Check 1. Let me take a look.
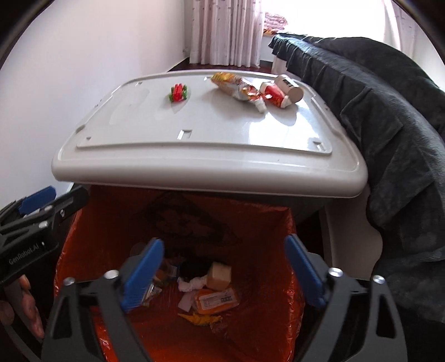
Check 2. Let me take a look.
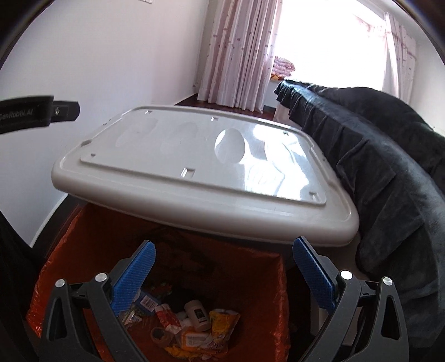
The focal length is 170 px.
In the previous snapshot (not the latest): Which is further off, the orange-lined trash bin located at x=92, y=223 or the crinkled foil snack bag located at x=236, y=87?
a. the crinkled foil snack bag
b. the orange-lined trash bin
a
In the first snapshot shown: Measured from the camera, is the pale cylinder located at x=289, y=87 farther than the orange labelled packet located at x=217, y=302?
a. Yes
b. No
b
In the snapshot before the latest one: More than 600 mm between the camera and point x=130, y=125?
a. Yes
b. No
b
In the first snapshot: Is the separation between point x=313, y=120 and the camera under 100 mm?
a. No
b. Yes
a
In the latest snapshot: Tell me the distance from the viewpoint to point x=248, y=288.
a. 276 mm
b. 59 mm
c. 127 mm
a
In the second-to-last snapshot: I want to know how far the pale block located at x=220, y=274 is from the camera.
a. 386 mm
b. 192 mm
a
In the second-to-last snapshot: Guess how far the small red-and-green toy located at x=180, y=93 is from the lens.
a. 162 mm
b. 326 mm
b
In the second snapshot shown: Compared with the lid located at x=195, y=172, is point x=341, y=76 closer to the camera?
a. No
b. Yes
a
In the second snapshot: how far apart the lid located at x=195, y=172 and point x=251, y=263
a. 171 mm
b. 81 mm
a
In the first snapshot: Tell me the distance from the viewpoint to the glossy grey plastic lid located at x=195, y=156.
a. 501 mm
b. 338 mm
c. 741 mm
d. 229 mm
d
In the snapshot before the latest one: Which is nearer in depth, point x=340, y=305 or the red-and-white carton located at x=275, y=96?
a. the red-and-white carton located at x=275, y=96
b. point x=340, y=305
b
